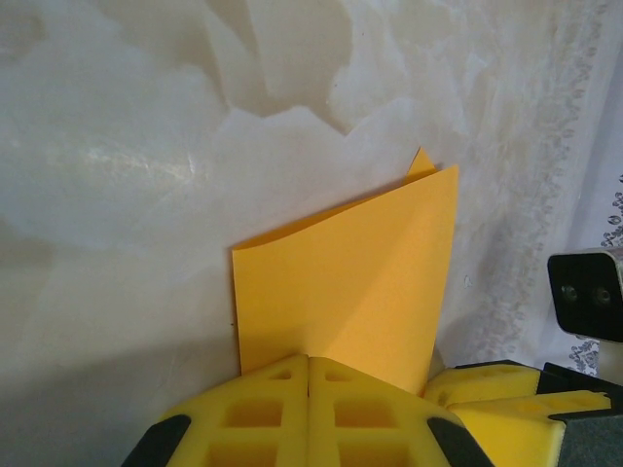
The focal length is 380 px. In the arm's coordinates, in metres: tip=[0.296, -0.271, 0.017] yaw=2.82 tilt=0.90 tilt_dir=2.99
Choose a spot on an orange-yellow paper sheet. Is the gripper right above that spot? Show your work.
Orange-yellow paper sheet: at (343, 284)
Going straight down, the gripper lands at: (295, 369)
Offset right in the picture ≈ 0.017 m
Offset up in the picture ≈ 0.018 m
Picture right, in the arm's axes = (cos(yaw), sin(yaw)) = (cos(2.82), sin(2.82)) = (-0.949, 0.316)
Picture up, in the arm's axes = (-sin(yaw), cos(yaw)) = (-0.316, -0.949)
Move = offset right * picture right + offset up * picture up = 0.017 * (-0.949, 0.316) + 0.018 * (-0.316, -0.949) = (-0.022, -0.012) m
New position = tip + move = (0.296, -0.271) + (-0.022, -0.012) = (0.274, -0.283) m
Length of the move = sqrt((-0.022)^2 + (-0.012)^2) = 0.025 m
Lined up (within 0.02 m)? 0.025 >= 0.02, so no
